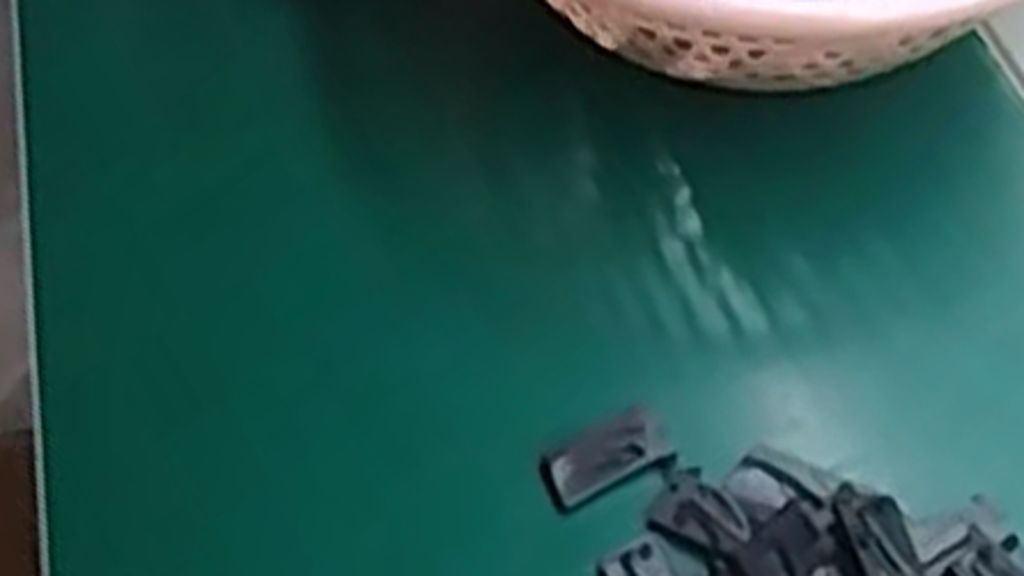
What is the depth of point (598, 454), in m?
0.43
